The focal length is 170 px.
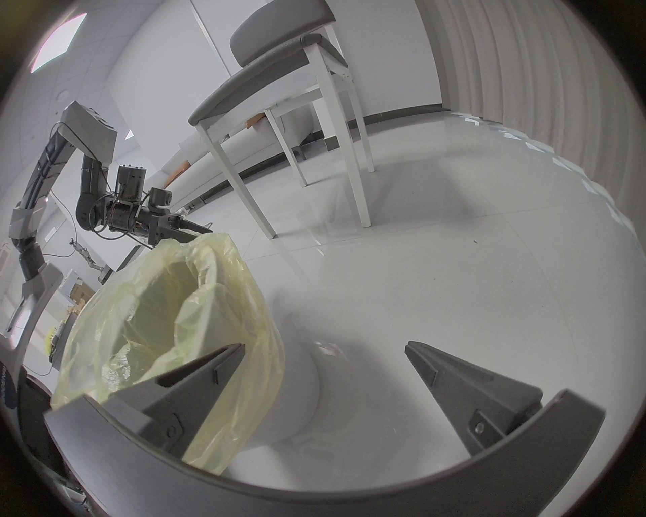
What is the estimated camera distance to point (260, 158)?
1183mm

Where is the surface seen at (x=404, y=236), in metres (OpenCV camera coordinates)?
(0.194, -0.053, 0.383)

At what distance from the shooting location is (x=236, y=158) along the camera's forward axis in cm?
117.7

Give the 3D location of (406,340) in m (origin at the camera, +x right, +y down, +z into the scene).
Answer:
(0.135, 0.128, 0.245)

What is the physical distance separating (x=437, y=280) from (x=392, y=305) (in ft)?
0.325

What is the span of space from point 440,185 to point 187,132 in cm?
277.0

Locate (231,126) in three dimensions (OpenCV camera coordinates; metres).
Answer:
(-0.210, -0.309, 0.316)

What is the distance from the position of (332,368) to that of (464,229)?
1.325 ft

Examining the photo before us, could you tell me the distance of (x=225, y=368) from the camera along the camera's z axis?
0.225 feet

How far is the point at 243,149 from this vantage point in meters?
1.112

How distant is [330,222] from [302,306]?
277 mm

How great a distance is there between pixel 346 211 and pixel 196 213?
1736mm

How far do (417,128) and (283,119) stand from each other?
0.944 m

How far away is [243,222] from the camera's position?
806 millimetres

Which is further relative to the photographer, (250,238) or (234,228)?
(234,228)

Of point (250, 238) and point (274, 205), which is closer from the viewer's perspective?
point (250, 238)

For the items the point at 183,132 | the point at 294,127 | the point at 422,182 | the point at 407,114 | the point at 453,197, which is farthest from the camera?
the point at 183,132

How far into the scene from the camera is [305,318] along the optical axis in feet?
1.116

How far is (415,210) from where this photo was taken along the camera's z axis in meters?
0.429

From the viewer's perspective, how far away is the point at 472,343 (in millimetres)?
194

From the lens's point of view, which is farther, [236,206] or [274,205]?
[236,206]

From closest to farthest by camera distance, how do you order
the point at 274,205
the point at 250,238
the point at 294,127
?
the point at 250,238, the point at 274,205, the point at 294,127

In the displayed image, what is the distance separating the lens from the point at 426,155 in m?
0.628
